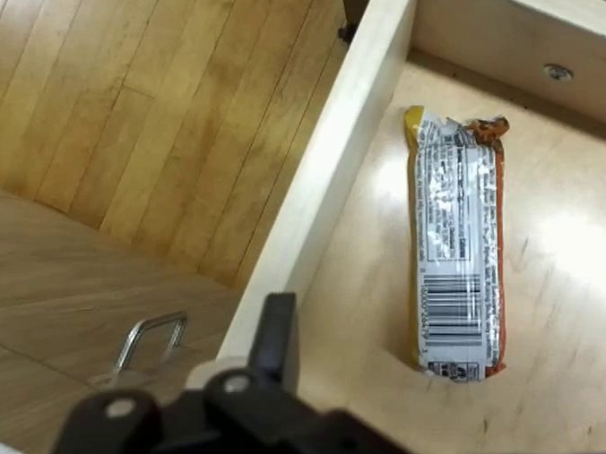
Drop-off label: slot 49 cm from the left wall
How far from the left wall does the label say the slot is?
The label says the slot is 49 cm from the left wall.
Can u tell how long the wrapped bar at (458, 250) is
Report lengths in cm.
11.8cm
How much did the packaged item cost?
Can't tell from the photo.
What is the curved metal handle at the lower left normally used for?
It is normally used for pulling open a drawer or door.
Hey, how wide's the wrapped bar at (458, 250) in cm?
4.0cm
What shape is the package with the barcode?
It is a long, narrow rectangle with crimped ends.
